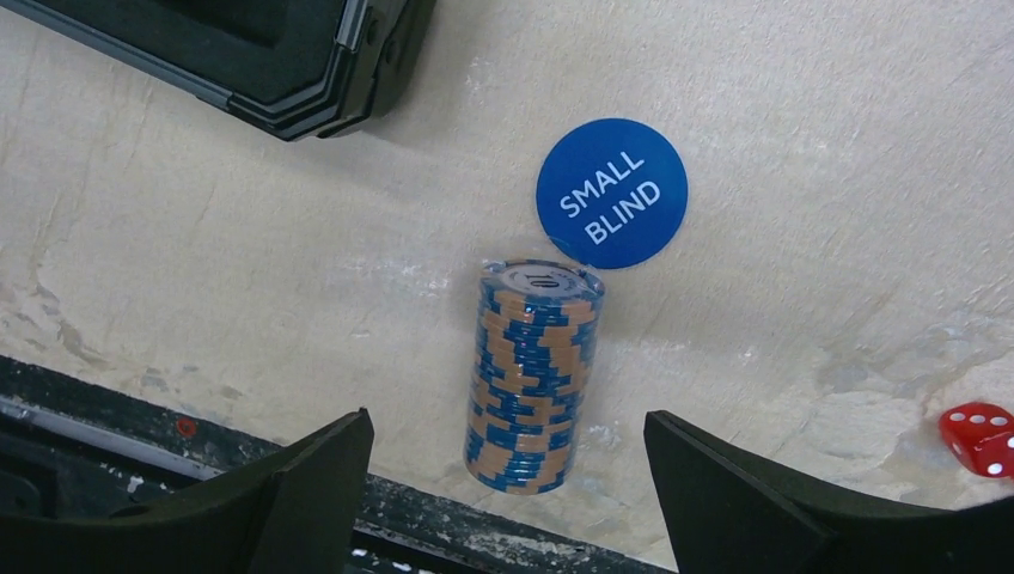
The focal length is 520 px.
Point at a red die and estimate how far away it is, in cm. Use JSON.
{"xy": [977, 423], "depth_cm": 17.2}
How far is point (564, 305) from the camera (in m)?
0.149
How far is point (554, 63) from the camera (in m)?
0.163
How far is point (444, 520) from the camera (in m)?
0.227
